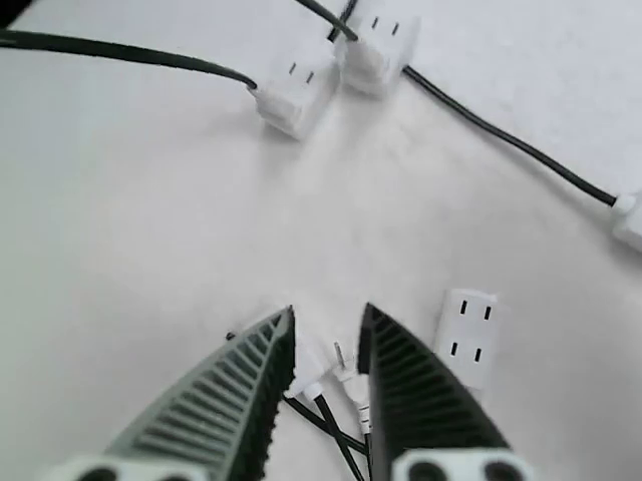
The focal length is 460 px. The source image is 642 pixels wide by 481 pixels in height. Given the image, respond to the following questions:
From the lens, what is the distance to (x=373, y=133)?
0.762 ft

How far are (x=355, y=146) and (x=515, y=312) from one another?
11.5cm

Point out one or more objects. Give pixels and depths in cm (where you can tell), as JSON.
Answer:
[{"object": "white two-prong plug", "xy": [343, 369], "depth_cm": 24.1}, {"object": "thin cord", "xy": [502, 137]}, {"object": "slotted plastic outlet socket", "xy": [468, 335], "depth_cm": 23.1}]

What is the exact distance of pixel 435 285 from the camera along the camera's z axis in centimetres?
23.2

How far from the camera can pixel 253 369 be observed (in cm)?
10.4

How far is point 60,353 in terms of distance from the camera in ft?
0.902

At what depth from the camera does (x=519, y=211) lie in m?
0.224

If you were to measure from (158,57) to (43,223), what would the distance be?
174 mm

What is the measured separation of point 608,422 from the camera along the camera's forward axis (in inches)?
8.81

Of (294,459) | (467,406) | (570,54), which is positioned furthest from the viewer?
(294,459)

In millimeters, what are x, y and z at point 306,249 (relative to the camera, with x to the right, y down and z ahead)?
(-3, 7, 242)

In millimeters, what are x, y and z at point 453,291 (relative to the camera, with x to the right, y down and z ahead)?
(72, 28, 231)

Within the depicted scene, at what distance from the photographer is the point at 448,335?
0.764ft

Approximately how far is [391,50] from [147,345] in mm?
206

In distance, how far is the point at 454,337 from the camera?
232 mm

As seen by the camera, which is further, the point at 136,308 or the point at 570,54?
the point at 136,308

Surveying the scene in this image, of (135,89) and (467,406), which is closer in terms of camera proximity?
(467,406)

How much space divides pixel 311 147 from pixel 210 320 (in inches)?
4.35
